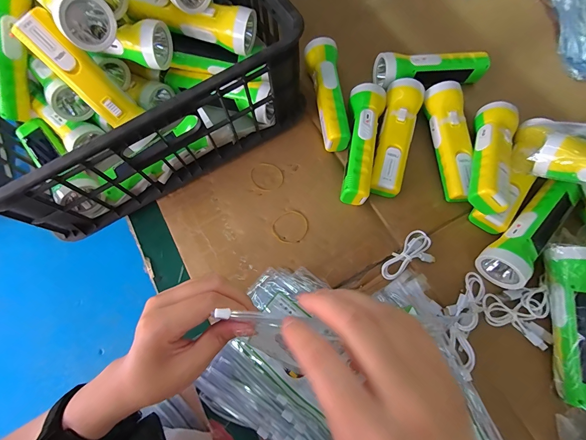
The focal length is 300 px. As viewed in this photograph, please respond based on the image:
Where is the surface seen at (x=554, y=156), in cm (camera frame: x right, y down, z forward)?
(30.0, -7.3, 35.2)

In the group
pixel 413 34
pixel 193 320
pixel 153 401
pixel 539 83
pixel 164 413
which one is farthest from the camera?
pixel 413 34

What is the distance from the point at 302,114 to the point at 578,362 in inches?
17.10

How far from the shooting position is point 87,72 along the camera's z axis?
0.35 meters

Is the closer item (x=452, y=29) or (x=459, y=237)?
(x=459, y=237)

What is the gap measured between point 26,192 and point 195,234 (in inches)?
7.04

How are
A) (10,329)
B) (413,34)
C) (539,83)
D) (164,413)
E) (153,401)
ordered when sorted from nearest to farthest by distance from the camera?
1. (153,401)
2. (164,413)
3. (539,83)
4. (413,34)
5. (10,329)

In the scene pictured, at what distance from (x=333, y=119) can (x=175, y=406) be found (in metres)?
0.47

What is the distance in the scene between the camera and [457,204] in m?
0.41

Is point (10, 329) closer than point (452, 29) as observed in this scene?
No

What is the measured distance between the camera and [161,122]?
313 mm

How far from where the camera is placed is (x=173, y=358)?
0.22 metres

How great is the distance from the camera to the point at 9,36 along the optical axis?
0.37 m

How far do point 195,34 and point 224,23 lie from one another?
4.1cm

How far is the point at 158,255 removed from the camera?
1.299 ft

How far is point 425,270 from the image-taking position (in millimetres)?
378

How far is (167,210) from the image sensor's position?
41.2 centimetres

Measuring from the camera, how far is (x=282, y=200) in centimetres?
41.1

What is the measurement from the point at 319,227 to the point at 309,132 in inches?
6.00

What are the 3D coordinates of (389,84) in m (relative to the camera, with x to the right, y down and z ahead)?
(0.141, -0.198, 0.445)

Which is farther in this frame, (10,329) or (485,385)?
(10,329)

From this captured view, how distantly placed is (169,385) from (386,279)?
0.864 feet

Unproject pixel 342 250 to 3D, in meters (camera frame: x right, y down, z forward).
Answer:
(0.064, 0.039, 0.390)
